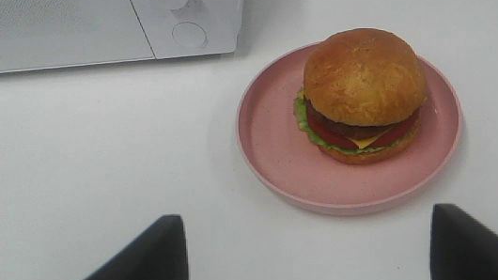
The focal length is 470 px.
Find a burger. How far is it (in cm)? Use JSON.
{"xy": [360, 99], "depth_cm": 36.9}
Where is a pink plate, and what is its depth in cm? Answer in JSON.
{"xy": [310, 178], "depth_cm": 42.0}
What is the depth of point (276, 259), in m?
0.38
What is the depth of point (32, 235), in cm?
41.2
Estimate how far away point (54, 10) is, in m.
0.48
